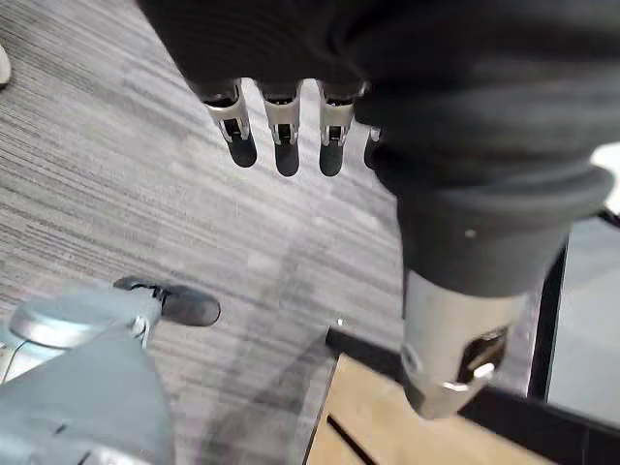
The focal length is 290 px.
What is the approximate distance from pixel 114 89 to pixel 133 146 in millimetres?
126

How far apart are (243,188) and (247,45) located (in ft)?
2.059

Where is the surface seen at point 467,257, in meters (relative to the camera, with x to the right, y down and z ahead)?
(0.033, 0.003, 0.065)

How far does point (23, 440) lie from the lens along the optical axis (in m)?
0.117

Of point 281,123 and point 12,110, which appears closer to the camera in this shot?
point 281,123

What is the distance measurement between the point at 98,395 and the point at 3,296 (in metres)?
0.563

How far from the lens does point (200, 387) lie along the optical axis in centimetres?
60.4

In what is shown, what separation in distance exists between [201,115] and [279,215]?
28.0 cm

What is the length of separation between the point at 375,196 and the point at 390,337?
0.369 m

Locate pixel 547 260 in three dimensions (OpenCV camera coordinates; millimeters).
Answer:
(50, 4, 65)

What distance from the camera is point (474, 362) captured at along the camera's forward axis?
83 millimetres

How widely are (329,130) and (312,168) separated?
598 millimetres

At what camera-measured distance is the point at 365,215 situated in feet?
2.502

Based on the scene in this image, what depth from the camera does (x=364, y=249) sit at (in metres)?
0.751

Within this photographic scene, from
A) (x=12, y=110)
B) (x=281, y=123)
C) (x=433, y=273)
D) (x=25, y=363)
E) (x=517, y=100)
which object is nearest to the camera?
(x=517, y=100)

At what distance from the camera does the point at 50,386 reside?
0.506ft

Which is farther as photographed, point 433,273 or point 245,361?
point 245,361

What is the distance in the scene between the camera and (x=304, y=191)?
0.717 meters

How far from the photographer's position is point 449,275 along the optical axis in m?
0.069

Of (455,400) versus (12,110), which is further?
(12,110)

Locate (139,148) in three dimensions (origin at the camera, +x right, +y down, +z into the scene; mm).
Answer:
(-371, -192, 609)

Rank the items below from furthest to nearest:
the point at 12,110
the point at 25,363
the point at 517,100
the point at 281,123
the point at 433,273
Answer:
the point at 12,110, the point at 25,363, the point at 281,123, the point at 433,273, the point at 517,100

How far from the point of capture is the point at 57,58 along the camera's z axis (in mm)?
584
